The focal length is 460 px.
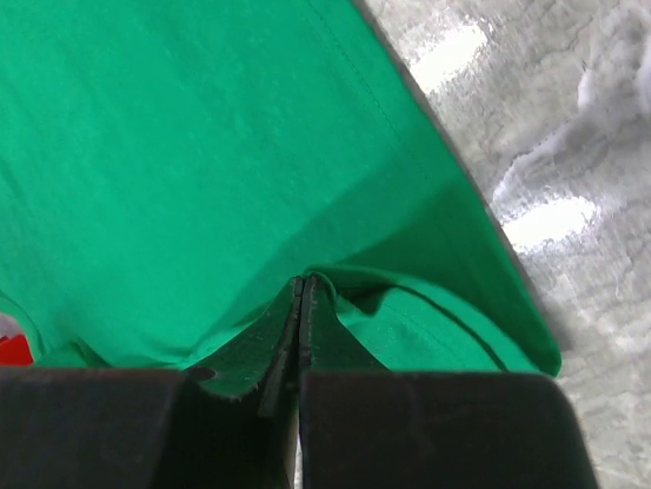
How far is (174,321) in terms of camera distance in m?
0.347

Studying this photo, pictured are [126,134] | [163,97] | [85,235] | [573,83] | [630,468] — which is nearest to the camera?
[573,83]

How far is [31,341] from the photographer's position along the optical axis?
56.5 cm

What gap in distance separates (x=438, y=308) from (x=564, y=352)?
0.051 metres

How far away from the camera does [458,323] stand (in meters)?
0.193

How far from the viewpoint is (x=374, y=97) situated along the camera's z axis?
0.173 meters

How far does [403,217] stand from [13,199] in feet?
1.257

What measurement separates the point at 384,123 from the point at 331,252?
0.072 m

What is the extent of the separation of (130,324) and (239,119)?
10.03 inches

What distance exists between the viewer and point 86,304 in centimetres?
42.9

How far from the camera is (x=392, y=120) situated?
17.3 centimetres

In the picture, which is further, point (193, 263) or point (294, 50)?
point (193, 263)

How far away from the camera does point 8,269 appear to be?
1.668 ft

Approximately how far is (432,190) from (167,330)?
26.1 cm

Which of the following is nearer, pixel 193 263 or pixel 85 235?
pixel 193 263

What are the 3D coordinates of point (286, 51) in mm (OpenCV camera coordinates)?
(-16, -78, 184)

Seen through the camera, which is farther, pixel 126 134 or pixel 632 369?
pixel 126 134

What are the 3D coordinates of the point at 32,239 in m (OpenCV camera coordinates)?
(-0.277, -0.004, 0.431)

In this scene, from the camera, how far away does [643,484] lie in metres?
0.192

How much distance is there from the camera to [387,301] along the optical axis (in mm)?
207

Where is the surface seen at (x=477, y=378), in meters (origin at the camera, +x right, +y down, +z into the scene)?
(0.011, 0.010, 0.034)

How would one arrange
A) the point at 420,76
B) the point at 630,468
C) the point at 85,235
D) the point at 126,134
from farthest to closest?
1. the point at 85,235
2. the point at 126,134
3. the point at 630,468
4. the point at 420,76

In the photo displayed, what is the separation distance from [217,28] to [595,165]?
0.519 ft
